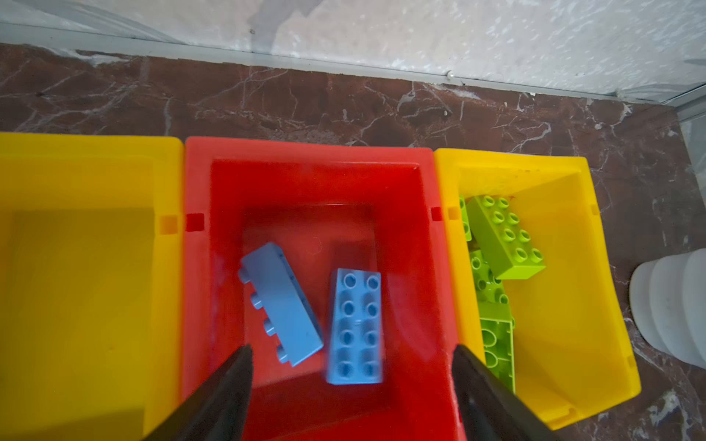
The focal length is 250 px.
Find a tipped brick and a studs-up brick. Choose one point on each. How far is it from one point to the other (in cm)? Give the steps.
Tipped brick: at (282, 302), depth ≈ 14.3 cm
Studs-up brick: at (356, 324), depth ≈ 15.2 cm
Difference across the image ≈ 4.5 cm
Depth difference = 15.2 − 14.3 = 0.9 cm
Total distance = √(difference across the image² + depth difference²) = √(4.5² + 0.9²) = 4.6 cm
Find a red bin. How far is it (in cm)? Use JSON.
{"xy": [305, 153], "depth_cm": 11.6}
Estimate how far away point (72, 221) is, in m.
0.15
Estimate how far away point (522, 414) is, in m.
0.06
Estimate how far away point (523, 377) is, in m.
0.20
